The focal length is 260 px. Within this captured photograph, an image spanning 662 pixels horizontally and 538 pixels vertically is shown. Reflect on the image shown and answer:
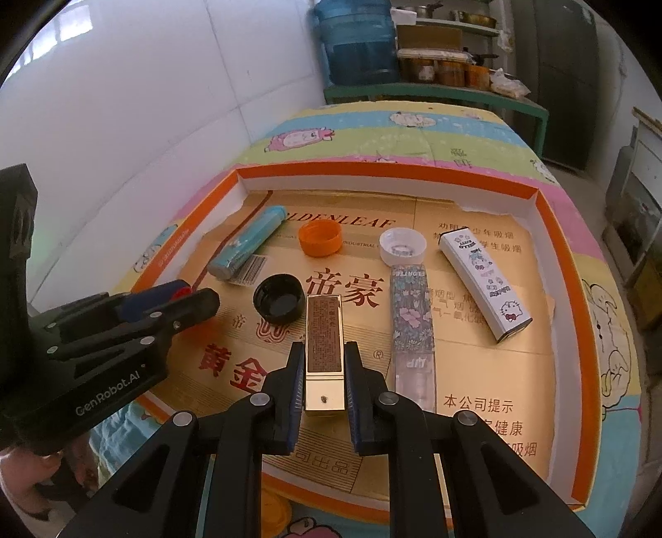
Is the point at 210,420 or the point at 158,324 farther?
the point at 158,324

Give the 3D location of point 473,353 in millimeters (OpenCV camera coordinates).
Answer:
(79, 37, 117)

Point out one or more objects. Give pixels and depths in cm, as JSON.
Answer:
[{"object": "white cartoon-cat box", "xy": [484, 286], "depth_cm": 12.7}, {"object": "slim gold box", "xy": [323, 323], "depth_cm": 12.3}, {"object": "black cap", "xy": [278, 303], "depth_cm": 15.4}, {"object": "floral box", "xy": [414, 315], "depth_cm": 11.6}]

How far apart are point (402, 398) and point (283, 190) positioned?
0.228 m

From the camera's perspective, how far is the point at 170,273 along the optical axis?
0.189 meters

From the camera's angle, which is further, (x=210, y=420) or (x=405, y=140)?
(x=405, y=140)

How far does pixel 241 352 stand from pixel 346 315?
0.066 m

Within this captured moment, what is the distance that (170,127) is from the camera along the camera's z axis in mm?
254

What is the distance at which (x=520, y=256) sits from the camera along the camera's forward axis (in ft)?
0.486

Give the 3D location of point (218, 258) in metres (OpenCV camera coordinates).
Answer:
(-0.077, -0.018, 0.170)

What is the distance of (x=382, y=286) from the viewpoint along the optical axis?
0.500 feet

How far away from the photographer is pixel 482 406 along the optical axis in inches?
3.93

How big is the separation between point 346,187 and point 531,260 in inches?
6.78

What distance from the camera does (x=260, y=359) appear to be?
0.138 m

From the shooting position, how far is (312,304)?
0.131 meters

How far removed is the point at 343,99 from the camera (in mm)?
747

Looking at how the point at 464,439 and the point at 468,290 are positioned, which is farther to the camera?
the point at 468,290

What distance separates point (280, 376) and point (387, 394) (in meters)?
0.041
